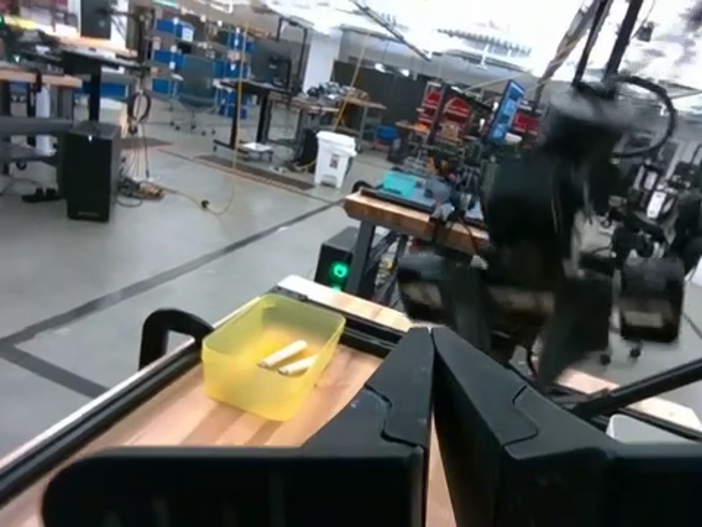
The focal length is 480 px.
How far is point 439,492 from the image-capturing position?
495 millimetres

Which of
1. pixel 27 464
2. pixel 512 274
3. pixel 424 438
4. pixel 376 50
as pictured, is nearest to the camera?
pixel 424 438

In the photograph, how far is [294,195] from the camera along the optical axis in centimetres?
513.8

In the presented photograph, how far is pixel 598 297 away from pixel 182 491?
0.286 metres

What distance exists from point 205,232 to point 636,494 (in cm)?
377.5

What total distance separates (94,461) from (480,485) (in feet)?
0.171

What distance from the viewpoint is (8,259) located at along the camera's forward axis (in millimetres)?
2650

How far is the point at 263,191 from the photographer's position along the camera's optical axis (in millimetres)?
5044

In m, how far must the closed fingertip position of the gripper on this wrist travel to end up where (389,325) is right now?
0.699

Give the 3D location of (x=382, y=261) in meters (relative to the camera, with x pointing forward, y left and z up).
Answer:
(2.658, -0.180, 0.012)

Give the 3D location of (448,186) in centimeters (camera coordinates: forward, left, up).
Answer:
(212.9, -44.3, 34.8)

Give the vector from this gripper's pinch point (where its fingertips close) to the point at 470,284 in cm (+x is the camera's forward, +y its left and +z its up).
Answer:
(20.5, -6.1, 0.6)

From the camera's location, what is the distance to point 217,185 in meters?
4.891

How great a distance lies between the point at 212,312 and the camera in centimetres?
256.5

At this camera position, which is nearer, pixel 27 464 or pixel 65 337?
pixel 27 464

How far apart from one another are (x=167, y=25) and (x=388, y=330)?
5873 mm

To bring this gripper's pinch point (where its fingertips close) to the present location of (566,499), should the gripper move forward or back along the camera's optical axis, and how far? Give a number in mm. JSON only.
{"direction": "back", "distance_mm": 67}

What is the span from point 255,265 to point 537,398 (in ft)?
10.735

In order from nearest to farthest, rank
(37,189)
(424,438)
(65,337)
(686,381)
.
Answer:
(424,438), (686,381), (65,337), (37,189)

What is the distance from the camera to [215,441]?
50.8 cm

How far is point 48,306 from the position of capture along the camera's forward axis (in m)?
2.307

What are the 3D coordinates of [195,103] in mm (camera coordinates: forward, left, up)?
(5871, 1865, 1930)

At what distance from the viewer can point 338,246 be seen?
7.752ft

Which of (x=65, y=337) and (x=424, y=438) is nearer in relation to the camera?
(x=424, y=438)

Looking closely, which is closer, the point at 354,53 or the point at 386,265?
the point at 386,265

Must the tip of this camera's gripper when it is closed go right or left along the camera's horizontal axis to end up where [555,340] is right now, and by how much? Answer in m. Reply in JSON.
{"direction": "right", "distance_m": 0.101}

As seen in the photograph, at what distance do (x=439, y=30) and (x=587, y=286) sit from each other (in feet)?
17.595
